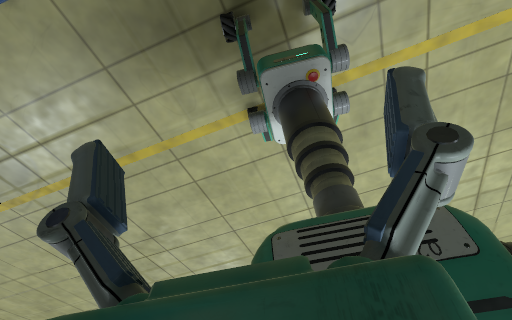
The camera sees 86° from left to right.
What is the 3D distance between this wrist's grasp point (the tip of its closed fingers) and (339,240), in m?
0.38

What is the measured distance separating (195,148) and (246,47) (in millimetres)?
763

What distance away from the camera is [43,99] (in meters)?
1.31

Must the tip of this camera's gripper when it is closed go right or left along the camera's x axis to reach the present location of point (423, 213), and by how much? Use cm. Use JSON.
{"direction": "right", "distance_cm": 4.8}

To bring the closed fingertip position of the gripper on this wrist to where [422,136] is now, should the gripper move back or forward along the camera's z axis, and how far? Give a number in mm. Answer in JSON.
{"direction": "back", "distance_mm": 47}

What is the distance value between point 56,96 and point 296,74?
1160 millimetres

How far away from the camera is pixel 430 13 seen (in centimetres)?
117.4

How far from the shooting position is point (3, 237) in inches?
77.66

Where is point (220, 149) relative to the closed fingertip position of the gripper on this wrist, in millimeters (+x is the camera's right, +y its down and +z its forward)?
(-199, -45, 1455)

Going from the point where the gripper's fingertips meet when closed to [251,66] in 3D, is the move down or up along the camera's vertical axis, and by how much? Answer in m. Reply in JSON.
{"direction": "up", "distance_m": 0.314}

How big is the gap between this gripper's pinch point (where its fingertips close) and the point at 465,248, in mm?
434

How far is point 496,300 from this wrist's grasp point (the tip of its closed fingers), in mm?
423

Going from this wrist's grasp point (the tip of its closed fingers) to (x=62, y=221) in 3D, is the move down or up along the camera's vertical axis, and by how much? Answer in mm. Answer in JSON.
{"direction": "down", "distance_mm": 35}

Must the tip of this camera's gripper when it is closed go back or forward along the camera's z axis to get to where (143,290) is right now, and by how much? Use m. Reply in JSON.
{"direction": "back", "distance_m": 0.052}

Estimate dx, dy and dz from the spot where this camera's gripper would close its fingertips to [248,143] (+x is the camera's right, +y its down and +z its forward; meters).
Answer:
(-0.037, -0.079, 1.440)

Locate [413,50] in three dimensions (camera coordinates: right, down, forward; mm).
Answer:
(736, -511, 1275)

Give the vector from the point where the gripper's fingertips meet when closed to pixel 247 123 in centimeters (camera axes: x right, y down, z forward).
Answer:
(-4.0, -18.2, 135.1)

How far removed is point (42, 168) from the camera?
1.58m

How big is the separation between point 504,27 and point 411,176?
1.70m

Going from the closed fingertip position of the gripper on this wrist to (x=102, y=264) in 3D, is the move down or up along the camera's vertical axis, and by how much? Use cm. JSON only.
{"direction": "down", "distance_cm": 4.3}
